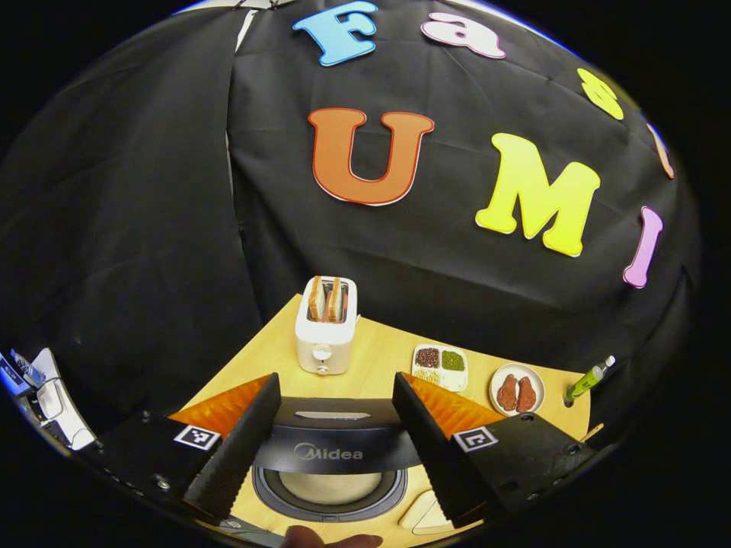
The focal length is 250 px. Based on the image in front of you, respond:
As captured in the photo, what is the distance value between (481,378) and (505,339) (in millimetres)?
222

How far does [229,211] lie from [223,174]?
0.15 m

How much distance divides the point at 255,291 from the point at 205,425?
0.94m

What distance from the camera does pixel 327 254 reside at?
71.8 centimetres

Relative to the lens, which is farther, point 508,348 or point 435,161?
point 508,348

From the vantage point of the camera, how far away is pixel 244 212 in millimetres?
717

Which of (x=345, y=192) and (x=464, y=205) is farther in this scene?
(x=345, y=192)

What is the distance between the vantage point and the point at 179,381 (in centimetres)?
73.3

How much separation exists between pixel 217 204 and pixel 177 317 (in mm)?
477

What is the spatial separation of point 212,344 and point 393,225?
894 mm

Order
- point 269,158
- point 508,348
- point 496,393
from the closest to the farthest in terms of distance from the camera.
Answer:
1. point 496,393
2. point 269,158
3. point 508,348

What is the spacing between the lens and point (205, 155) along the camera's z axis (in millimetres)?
518

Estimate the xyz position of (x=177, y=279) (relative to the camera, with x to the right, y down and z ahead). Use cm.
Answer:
(-60.9, 1.8, 62.1)

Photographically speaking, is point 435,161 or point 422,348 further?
point 422,348

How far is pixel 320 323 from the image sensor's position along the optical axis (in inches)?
17.83

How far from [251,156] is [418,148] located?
0.47m

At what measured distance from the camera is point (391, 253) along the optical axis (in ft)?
2.17

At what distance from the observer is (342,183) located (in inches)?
23.84

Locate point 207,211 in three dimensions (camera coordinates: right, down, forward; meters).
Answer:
(-0.486, -0.227, 0.617)

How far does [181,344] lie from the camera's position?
70.7 centimetres

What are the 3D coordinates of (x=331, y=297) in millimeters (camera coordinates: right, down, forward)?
(-71, 57, 503)

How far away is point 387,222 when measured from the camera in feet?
2.06

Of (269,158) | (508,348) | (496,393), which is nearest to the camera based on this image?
(496,393)
